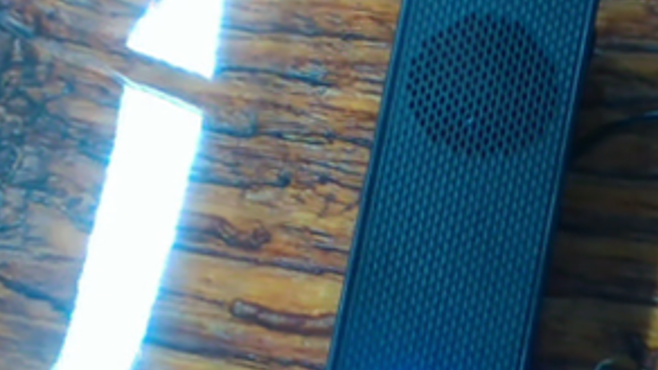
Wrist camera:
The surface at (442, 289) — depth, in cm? 29.5 cm
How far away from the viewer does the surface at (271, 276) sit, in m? 0.373 m
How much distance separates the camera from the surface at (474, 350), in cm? 29.2 cm
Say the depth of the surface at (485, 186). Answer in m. 0.296 m
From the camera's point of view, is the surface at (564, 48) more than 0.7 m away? nope
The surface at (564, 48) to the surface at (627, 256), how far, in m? 0.084 m
